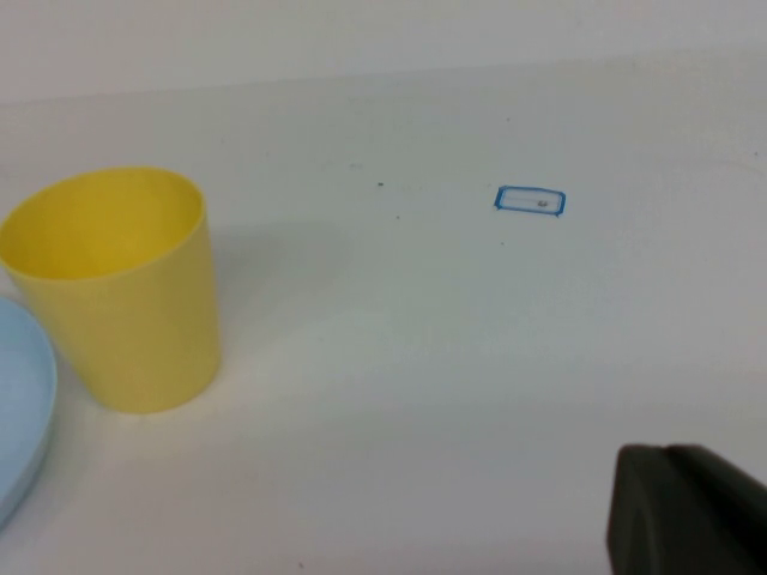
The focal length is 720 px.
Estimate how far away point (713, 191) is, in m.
0.425
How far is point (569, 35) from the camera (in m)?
0.556
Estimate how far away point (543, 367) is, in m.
0.332
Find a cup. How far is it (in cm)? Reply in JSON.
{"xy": [119, 289], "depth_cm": 26.8}
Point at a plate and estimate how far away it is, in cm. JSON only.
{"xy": [19, 406], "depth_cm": 33.0}
